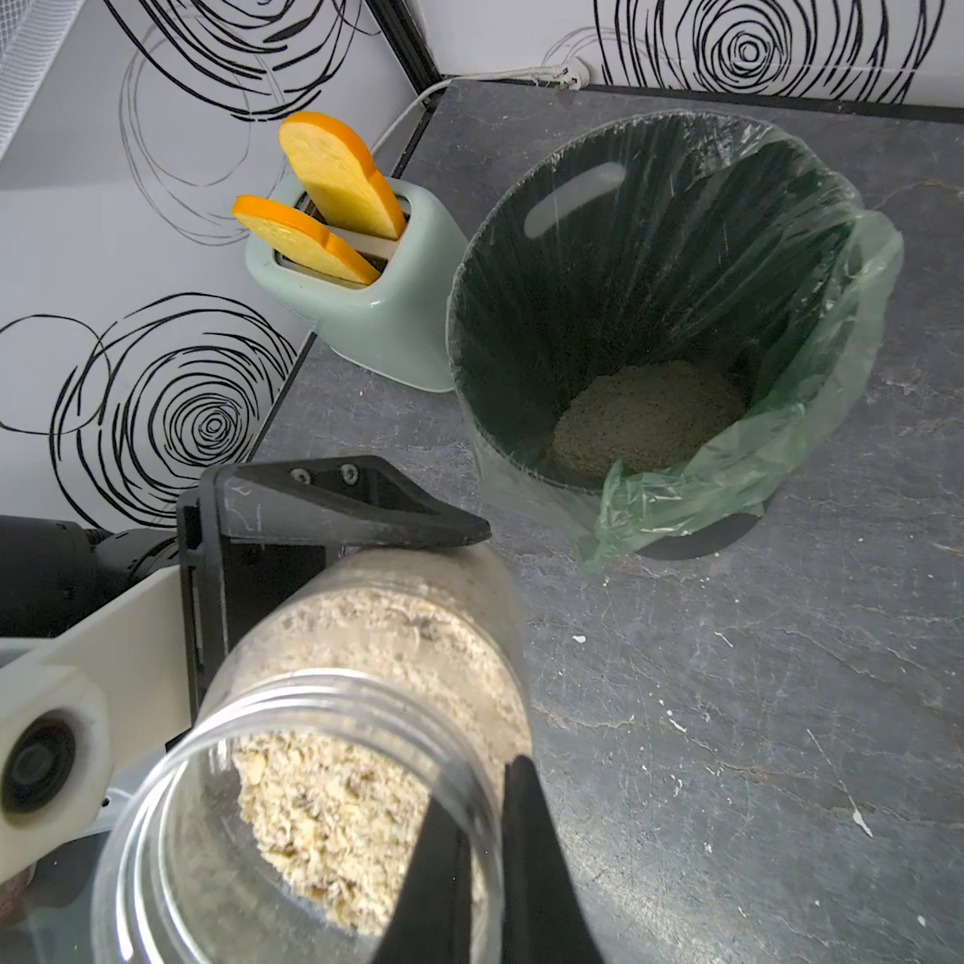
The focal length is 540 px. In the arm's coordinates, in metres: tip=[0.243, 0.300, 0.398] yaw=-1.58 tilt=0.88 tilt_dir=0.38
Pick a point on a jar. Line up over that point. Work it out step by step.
Jar: pixel (385, 660)
Where the gripper would land: (694, 704)
Error right in the image ≈ -0.021 m
Error up in the image ≈ 0.020 m
Image right, in the arm's axes = (cos(yaw), sin(yaw)) = (cos(-1.58), sin(-1.58)) = (-0.009, -1.000)
Image up, in the arm's axes = (-sin(yaw), cos(yaw)) = (1.000, -0.009)
Move = error right × image right + error up × image up = -0.021 × (-0.009, -1.000) + 0.020 × (1.000, -0.009) = (0.020, 0.021) m
Goal = tip + move = (0.243, 0.300) + (0.020, 0.021) = (0.263, 0.321) m
Distance to move = √(0.020² + 0.021²) = 0.029 m
Lined up to begin with (within 0.02 m)? 0.029 ≥ 0.02, so no
